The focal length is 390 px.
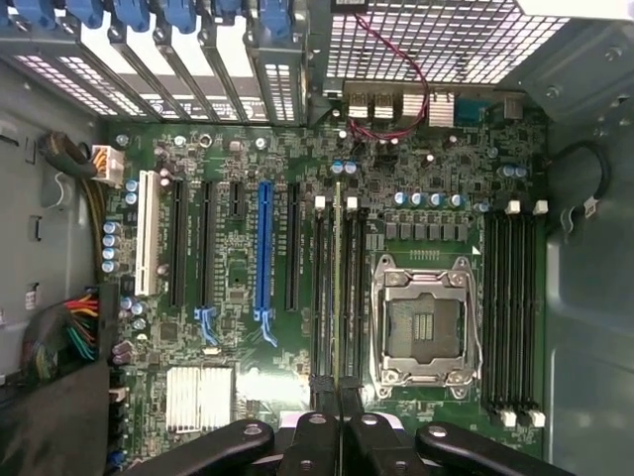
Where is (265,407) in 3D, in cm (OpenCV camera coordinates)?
(-3.6, 11.8, 27.9)

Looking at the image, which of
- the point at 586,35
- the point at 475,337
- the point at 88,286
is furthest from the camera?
the point at 475,337

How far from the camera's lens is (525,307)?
28.2cm

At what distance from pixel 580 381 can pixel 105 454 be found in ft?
1.025

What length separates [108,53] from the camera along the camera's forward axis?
186mm

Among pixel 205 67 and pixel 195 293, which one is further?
pixel 195 293

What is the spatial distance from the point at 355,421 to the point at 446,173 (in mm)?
227

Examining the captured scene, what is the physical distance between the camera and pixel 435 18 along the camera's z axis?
0.181 m

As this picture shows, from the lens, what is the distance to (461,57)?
0.711ft

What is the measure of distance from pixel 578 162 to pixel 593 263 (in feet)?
0.220

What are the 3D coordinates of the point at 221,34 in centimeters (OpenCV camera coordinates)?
(-4.3, -9.5, 17.7)

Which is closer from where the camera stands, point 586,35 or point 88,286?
point 586,35

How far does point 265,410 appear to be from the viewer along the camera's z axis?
27.8cm

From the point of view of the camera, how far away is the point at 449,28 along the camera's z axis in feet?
0.620

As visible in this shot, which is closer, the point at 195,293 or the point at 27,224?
the point at 27,224

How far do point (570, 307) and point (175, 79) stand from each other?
0.950ft

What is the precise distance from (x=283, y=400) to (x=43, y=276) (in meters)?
0.174

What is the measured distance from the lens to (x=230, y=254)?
281mm

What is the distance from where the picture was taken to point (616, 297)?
22.5 centimetres

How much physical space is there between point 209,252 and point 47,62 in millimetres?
140

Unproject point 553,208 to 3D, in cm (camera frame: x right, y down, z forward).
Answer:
(17.3, -2.5, 28.2)

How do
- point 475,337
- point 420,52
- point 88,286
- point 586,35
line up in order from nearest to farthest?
point 586,35, point 420,52, point 88,286, point 475,337

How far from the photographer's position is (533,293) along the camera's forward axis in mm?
280
